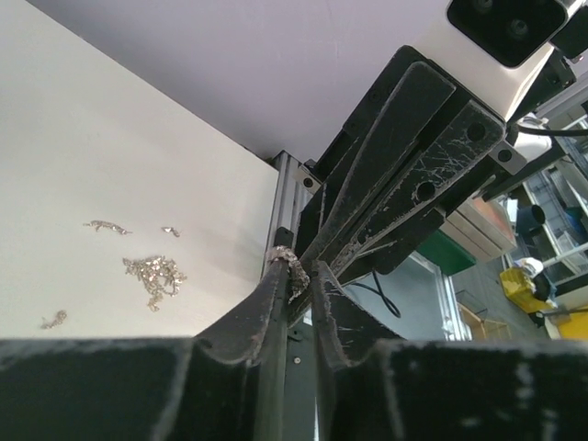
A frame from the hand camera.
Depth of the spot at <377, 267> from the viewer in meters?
about 0.220 meters

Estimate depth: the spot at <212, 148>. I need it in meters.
about 0.713 meters

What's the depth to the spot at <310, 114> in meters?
about 0.784 meters

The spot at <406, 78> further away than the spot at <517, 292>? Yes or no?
no

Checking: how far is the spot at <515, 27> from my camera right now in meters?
about 0.159 meters

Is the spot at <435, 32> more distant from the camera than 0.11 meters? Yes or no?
yes

